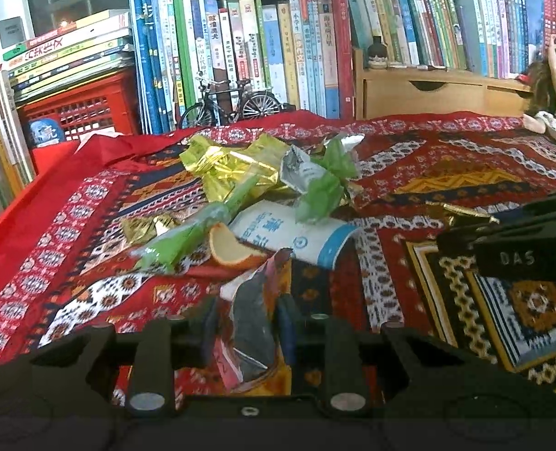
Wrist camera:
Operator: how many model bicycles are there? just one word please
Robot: one
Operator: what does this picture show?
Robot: a black gripper is at a crumpled wrapper on a cloth-covered table, with more wrappers and a piece of peel nearby and rows of books behind.
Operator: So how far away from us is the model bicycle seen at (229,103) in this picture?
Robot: 53.6 centimeters
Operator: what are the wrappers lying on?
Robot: they're on a table covered with a red patterned cloth.
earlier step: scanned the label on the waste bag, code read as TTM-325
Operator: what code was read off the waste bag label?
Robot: it was TTM-325
